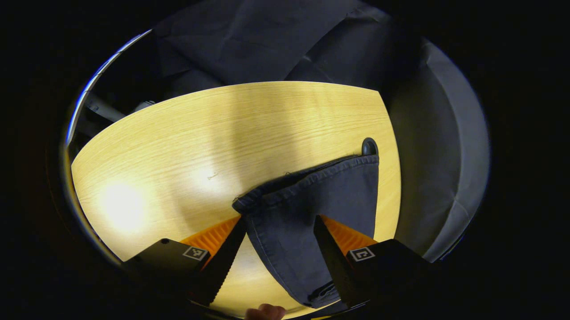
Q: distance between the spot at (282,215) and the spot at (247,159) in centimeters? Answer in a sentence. The distance of the spot at (282,215) from the spot at (247,159) is about 8.7 cm.
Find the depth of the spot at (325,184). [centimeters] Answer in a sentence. The picture puts the spot at (325,184) at a depth of 18.7 cm.
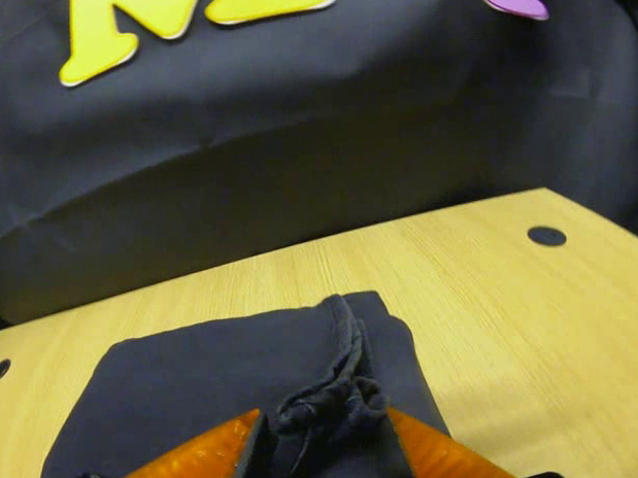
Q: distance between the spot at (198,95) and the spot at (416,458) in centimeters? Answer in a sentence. The distance of the spot at (198,95) from the spot at (416,458) is about 34.7 cm.
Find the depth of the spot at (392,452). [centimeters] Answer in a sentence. The picture puts the spot at (392,452) at a depth of 8.9 cm.
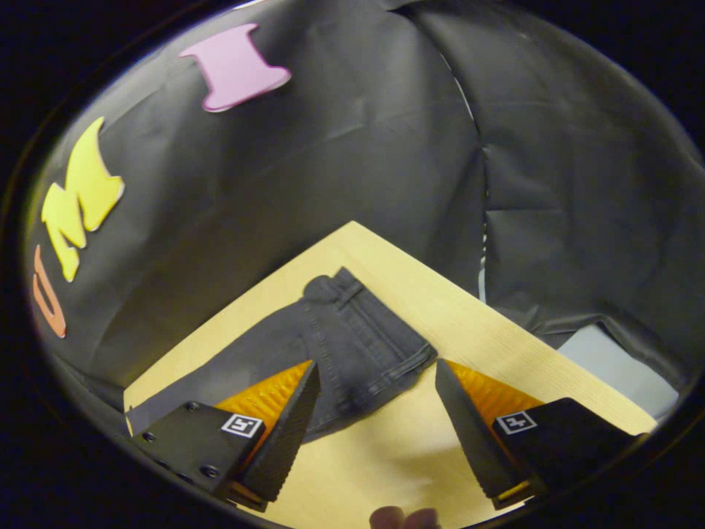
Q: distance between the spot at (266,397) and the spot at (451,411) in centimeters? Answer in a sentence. The distance of the spot at (266,397) from the spot at (451,411) is about 9.5 cm.
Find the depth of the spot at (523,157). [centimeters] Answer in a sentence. The picture puts the spot at (523,157) at a depth of 42.6 cm.
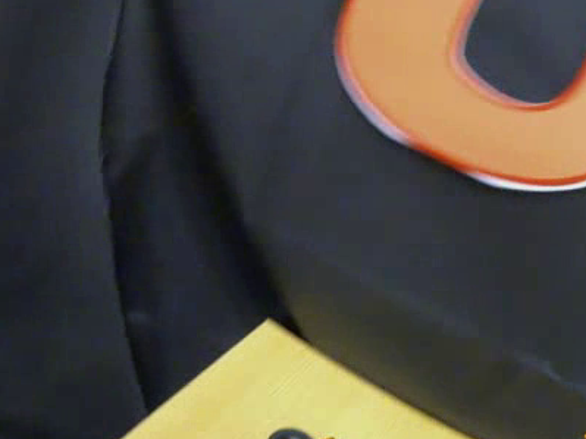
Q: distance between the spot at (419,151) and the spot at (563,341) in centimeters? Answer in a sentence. The distance of the spot at (419,151) from the spot at (563,341) is about 22.7 cm.
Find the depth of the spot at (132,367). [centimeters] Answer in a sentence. The picture puts the spot at (132,367) at a depth of 73.9 cm.
